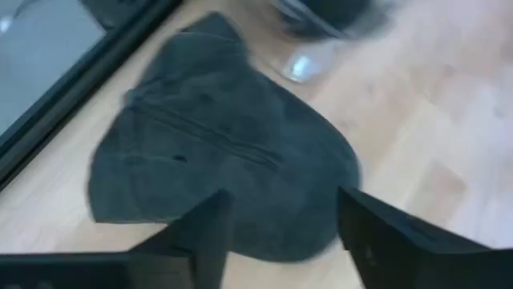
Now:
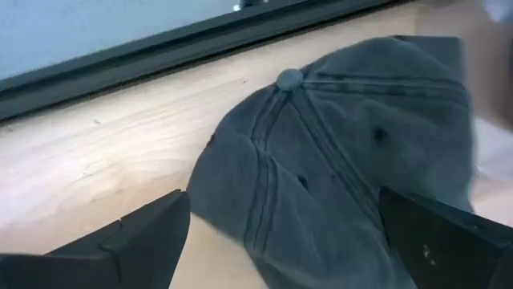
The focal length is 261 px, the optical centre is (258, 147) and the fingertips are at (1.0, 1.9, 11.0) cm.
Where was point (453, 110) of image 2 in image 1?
[236, 57]
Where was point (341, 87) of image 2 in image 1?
[165, 83]
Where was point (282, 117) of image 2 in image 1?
[139, 122]
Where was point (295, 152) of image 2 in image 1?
[167, 142]
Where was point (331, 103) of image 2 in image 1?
[167, 96]
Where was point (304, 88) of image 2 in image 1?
[141, 99]
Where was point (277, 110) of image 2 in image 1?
[133, 122]
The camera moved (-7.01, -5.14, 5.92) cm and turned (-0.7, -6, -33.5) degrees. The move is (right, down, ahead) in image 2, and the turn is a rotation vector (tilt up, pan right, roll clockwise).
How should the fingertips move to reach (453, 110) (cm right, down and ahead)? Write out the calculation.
Same point in image 1: (236, 57)
Lens distortion: small
Without the rotation = (236, 57) rotated by (0.7, 6, 33.5) degrees = (317, 64)
Disparity in x = 317 − 453 = -136 px
Pixels from centre = 317 − 258 = 59 px
Depth = (focal length × move right − pixels from centre × move ahead) ÷ disparity = (261 × (-7.01) − 59 × 5.92) ÷ (-136) = (-1829.61 − 349.28) ÷ (-136) = -2178.89 ÷ (-136) = 16.0 cm
Right of the camera = (x − centre x) × depth ÷ focal length = (453 − 258) × 16.0 ÷ 261 = 12.0 cm
Down from the camera = (y − centre y) × depth ÷ focal length = (110 − 147) × 16.0 ÷ 261 = -2.3 cm
From the fingertips = (right, down, depth) − fingertips = (12.0, -2.3, 16.0) − (1.0, 1.9, 11.0) = (11.0, -4.2, 5.0) cm
If I closed now, would that point be between the fingertips? no
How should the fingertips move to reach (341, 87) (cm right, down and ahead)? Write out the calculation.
Same point in image 1: (165, 83)
Lens distortion: small
Without the rotation = (165, 83) rotated by (0.7, 6, 33.5) degrees = (243, 49)
Disparity in x = 243 − 341 = -98 px
Pixels from centre = 243 − 258 = -15 px
Depth = (focal length × move right − pixels from centre × move ahead) ÷ disparity = (261 × (-7.01) − (-15) × 5.92) ÷ (-98) = (-1829.61 − (-88.8)) ÷ (-98) = -1740.81 ÷ (-98) = 17.8 cm
Right of the camera = (x − centre x) × depth ÷ focal length = (341 − 258) × 17.8 ÷ 261 = 5.7 cm
Down from the camera = (y − centre y) × depth ÷ focal length = (87 − 147) × 17.8 ÷ 261 = -4.1 cm
From the fingertips = (right, down, depth) − fingertips = (5.7, -4.1, 17.8) − (1.0, 1.9, 11.0) = (4.7, -6.0, 6.8) cm
If I closed now, would that point be between the fingertips? no
